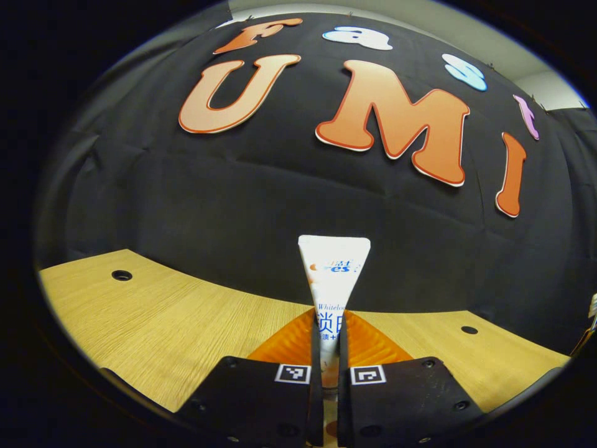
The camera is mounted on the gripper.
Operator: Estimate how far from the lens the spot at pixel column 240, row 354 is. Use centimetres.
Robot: About 24.2 centimetres
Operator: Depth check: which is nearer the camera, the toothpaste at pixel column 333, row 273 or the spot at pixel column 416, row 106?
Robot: The toothpaste at pixel column 333, row 273
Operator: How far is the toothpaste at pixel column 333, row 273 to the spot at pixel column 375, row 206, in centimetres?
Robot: About 32.8 centimetres
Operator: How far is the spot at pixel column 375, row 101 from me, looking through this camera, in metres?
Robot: About 0.356 metres
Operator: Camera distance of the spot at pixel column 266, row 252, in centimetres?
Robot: About 44.1 centimetres
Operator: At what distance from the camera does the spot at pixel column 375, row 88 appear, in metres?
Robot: About 0.350 metres
